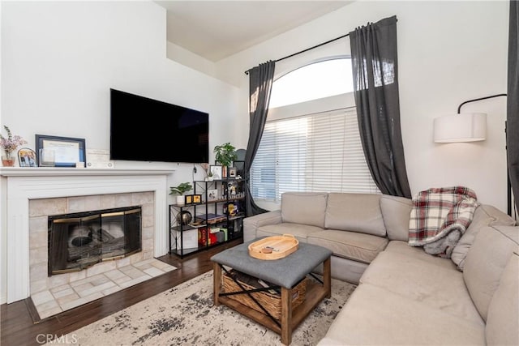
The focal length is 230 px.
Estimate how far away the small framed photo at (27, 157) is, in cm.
201.6
